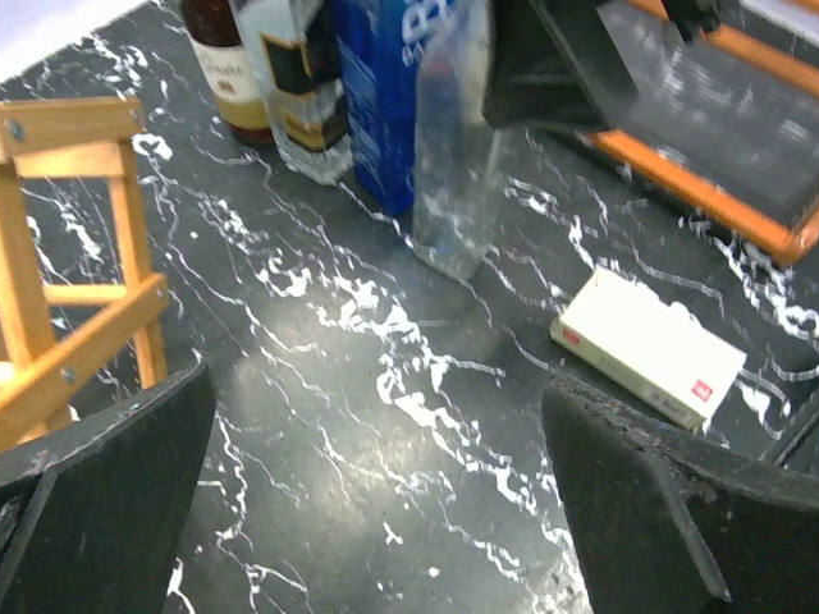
In this image, the depth of the blue bottle near (387, 28) is roughly 308 mm.
The side offset from the fingertips to the blue bottle near (387, 28) works out to 5 mm to the right.
